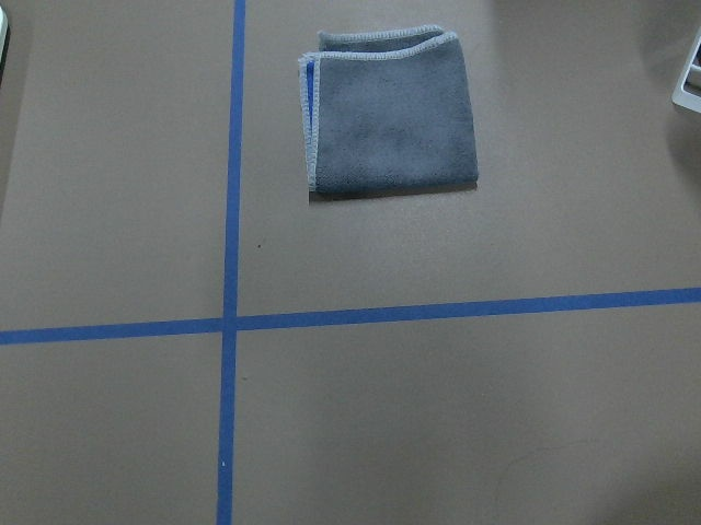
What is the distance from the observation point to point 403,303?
1.156 ft

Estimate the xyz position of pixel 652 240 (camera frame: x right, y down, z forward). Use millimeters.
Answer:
(209, -15, 351)

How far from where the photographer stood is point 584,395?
32.8cm

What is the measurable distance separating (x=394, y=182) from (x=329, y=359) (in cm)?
13.4

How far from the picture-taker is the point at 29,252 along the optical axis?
38.4 centimetres

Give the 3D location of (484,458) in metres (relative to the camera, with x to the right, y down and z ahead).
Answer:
(0.084, 0.126, 0.322)

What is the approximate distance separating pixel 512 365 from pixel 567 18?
28.1 cm

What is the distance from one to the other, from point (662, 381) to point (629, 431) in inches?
1.57

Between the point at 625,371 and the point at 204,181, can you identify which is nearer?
the point at 625,371

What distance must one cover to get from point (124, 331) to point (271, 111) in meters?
0.200

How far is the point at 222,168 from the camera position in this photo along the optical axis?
39.1 centimetres

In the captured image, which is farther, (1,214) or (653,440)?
(1,214)

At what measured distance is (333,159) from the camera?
1.213ft

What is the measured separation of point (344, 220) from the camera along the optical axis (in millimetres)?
372

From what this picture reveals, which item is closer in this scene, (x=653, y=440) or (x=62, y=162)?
(x=653, y=440)

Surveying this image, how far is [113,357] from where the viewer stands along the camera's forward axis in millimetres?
357

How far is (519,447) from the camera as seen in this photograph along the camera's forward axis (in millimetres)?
322

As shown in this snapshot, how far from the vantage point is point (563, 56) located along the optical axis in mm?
396

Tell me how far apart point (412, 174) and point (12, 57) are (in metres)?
0.363

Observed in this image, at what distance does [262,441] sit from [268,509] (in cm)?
4.1

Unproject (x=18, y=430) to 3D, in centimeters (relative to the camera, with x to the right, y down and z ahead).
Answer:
(-23.1, 11.7, 34.8)
